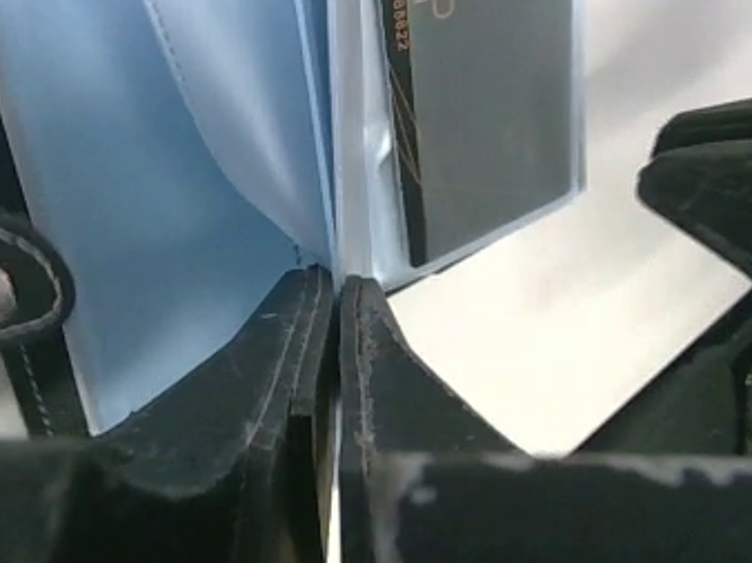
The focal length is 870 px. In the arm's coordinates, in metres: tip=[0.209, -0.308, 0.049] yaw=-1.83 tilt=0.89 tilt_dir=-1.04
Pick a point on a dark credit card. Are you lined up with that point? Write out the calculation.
Dark credit card: pixel (486, 72)
Where the gripper would land, going straight down: (246, 235)
Error right in the image ~ 0.053 m
Error up in the image ~ 0.027 m
Image right, in the arm's axes = (cos(yaw), sin(yaw)) = (cos(-1.83), sin(-1.83)) = (-0.256, -0.967)
Image up, in the arm's axes = (-sin(yaw), cos(yaw)) = (0.967, -0.256)
Move = error right * image right + error up * image up = 0.053 * (-0.256, -0.967) + 0.027 * (0.967, -0.256) = (0.013, -0.058) m
Goal = tip + move = (0.209, -0.308) + (0.013, -0.058) = (0.222, -0.366) m
Length of the move = sqrt(0.013**2 + (-0.058)**2) = 0.059 m
Lined up (within 0.02 m)? 0.059 >= 0.02, so no
